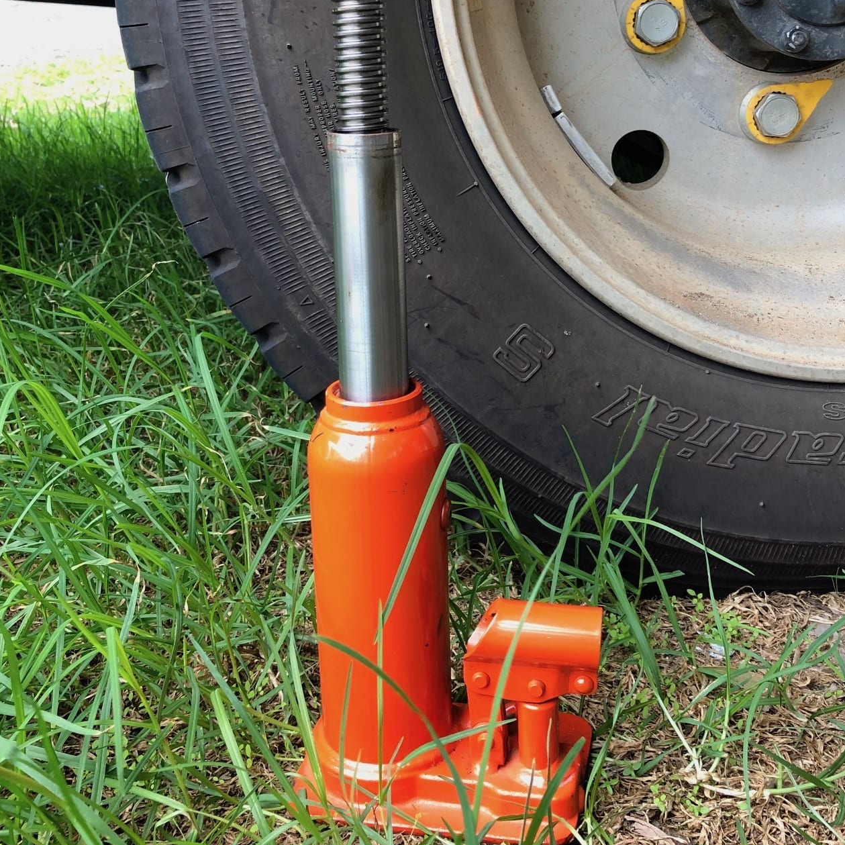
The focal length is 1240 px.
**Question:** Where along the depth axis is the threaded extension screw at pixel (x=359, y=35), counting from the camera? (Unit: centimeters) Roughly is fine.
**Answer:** 52 centimeters

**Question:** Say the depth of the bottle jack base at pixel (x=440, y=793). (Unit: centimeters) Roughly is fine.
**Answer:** 58 centimeters

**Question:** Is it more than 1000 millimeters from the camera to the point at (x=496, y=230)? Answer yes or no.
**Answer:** no

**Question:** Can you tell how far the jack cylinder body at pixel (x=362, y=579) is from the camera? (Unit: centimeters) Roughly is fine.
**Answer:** 57 centimeters

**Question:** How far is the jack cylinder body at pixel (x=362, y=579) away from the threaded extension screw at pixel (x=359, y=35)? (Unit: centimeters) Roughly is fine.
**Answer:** 24 centimeters

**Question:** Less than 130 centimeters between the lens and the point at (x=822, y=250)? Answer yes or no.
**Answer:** yes

